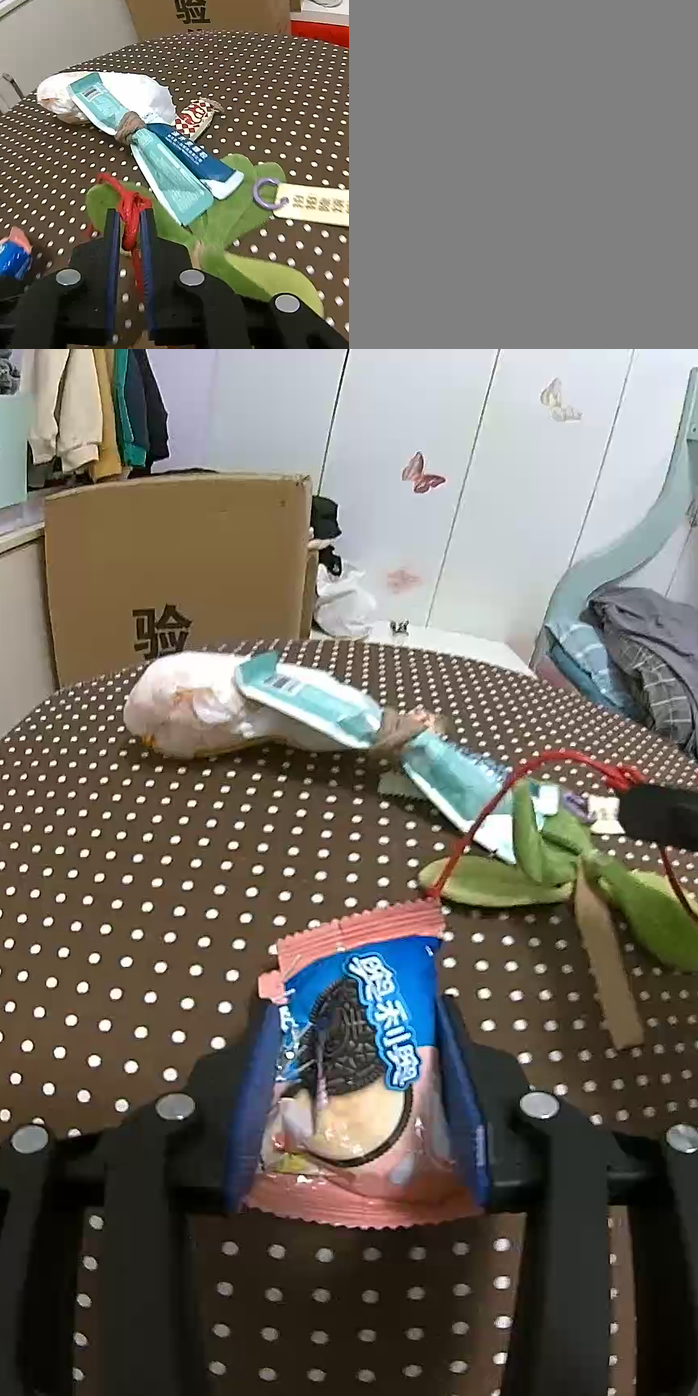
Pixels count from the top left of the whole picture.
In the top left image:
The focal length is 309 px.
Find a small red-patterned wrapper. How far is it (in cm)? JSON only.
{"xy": [195, 120], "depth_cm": 23.2}
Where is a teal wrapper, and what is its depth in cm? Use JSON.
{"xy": [168, 162], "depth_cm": 19.5}
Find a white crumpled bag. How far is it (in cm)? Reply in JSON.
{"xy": [133, 90], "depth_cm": 24.8}
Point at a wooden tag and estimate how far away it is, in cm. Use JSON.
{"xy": [323, 208], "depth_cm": 14.9}
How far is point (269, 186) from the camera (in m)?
0.172
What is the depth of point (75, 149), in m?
0.273
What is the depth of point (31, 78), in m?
0.736
